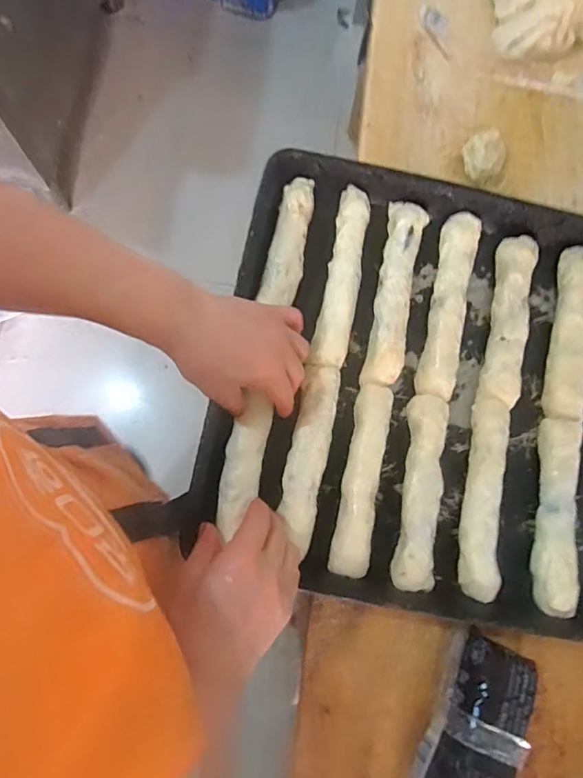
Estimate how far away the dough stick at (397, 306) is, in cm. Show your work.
Edges: (410, 203), (379, 385)
Real size ≈ 18.2 cm
Size in pixels = √((410 − 379)² + (385 − 203)²) = 185 px
Focal length ≈ 510 px
Distance from the camera = focal length × real size ÷ size in pixels = 510 × 18.2 ÷ 185 = 50.2 cm
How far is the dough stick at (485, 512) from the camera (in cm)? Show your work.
Edges: (488, 398), (477, 601)
Real size ≈ 19.4 cm
Size in pixels = √((488 − 477)² + (601 − 398)²) = 203 px
Distance from the camera = focal length × real size ÷ size in pixels = 510 × 19.4 ÷ 203 = 48.7 cm
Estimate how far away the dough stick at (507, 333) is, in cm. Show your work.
Edges: (524, 235), (500, 402)
Real size ≈ 16.7 cm
Size in pixels = √((524 − 500)² + (402 − 235)²) = 169 px
Distance from the camera = focal length × real size ÷ size in pixels = 510 × 16.7 ÷ 169 = 50.4 cm
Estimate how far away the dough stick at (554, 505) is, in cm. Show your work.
Edges: (558, 418), (554, 617)
Real size ≈ 18.9 cm
Size in pixels = √((558 − 554)² + (617 − 418)²) = 199 px
Distance from the camera = focal length × real size ÷ size in pixels = 510 × 18.9 ÷ 199 = 48.4 cm
